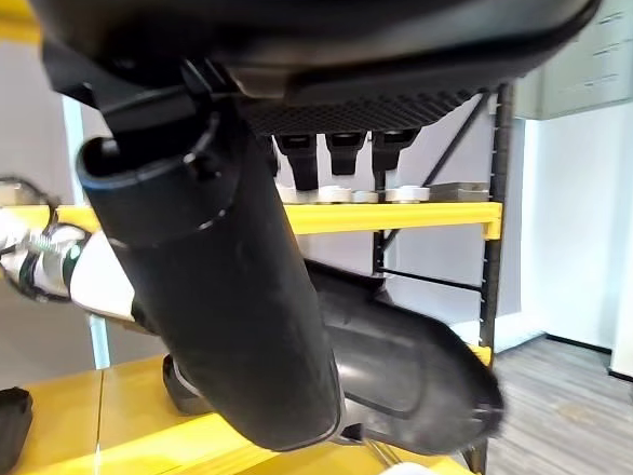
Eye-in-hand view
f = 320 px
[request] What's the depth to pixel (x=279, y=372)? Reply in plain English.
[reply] Pixel (x=279, y=372) sits 7.8 centimeters from the camera.
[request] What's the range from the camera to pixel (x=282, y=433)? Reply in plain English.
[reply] From where the picture was taken, pixel (x=282, y=433) is about 9.1 centimeters away.
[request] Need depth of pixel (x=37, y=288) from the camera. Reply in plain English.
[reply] Pixel (x=37, y=288) sits 28.6 centimeters from the camera.
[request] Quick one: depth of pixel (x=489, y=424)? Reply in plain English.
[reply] The z-distance from the camera to pixel (x=489, y=424) is 18.2 centimeters.
